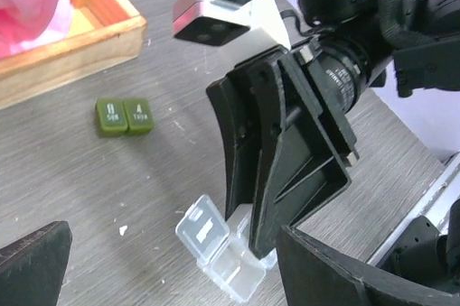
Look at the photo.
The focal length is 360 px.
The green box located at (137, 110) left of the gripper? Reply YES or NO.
YES
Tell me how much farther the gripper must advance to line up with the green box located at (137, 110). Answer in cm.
23.1 cm
